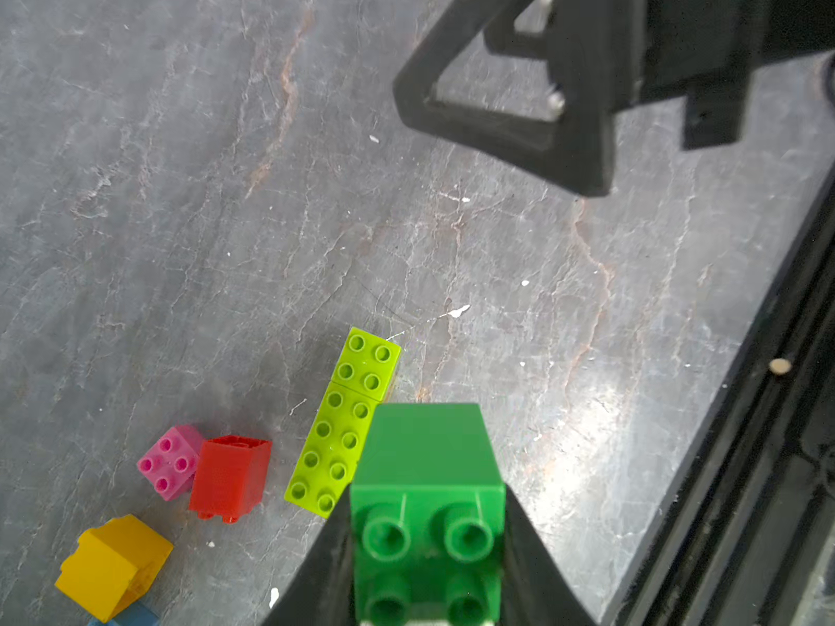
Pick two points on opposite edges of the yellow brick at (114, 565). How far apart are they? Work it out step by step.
Physical size: about 5.2 cm
Opposite edges: (78, 539), (148, 591)
Apparent size = sqrt((148 - 78)^2 + (591 - 539)^2) = 87 px
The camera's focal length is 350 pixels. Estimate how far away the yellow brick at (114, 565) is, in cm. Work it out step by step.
Depth = focal length * physical size / apparent size = 350 * 5.2 / 87 = 20.9 cm
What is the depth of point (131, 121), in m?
0.29
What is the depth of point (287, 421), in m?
0.25
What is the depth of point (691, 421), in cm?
25.3
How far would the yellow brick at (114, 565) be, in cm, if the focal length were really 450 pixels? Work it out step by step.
Depth = focal length * physical size / apparent size = 450 * 5.2 / 87 = 26.9 cm
